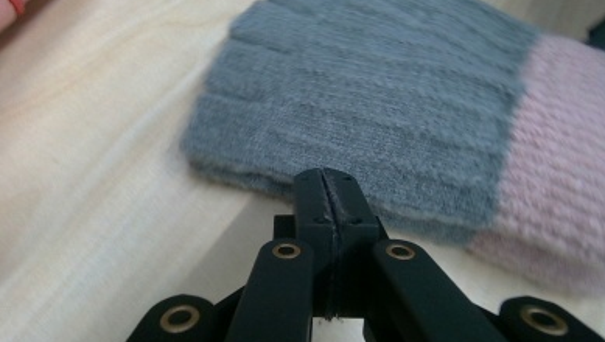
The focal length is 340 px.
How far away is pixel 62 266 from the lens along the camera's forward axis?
99 mm

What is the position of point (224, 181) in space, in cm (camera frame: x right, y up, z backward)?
(-2.7, -0.4, -11.7)

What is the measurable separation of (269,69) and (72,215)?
0.09 meters

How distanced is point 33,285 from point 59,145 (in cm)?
4.6

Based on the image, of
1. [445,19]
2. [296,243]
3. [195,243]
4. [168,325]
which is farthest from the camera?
[445,19]

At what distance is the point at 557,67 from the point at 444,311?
122 mm

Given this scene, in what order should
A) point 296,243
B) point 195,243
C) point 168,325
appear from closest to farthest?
1. point 168,325
2. point 296,243
3. point 195,243

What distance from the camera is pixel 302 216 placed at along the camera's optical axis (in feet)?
0.26

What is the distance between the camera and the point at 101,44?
0.429ft

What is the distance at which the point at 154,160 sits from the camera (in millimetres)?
116

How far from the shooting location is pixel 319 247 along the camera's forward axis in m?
0.08

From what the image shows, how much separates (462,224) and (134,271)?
10.8 centimetres

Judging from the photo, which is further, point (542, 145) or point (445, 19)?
point (445, 19)

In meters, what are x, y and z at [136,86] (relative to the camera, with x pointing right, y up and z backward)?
(-0.063, 0.032, -0.126)

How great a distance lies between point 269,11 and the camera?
148 mm

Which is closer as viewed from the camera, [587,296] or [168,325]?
[168,325]

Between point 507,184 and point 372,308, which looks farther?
point 507,184

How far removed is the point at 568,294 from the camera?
0.400 ft

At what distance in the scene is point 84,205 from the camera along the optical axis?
0.11 m

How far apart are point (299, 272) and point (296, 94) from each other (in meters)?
0.08

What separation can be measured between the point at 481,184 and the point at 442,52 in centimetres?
5.7

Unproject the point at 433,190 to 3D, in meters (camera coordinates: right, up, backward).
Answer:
(0.044, -0.007, -0.114)

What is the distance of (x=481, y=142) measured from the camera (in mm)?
119
